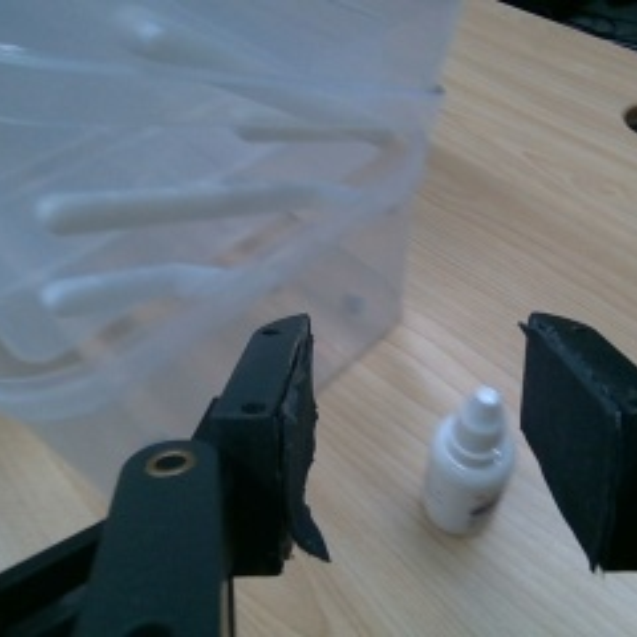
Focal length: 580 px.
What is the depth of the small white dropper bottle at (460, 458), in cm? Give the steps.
Physical span ≈ 2.7 cm
Endpoints: (431, 453), (510, 467)
Span in pixels = sqrt((510 - 431)^2 + (467 - 453)^2) = 80 px
Distance = focal length * physical span / span in pixels = 580 * 2.7 / 80 = 19.6 cm
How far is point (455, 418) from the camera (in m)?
0.191
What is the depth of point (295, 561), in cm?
22.6
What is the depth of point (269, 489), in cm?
7.4
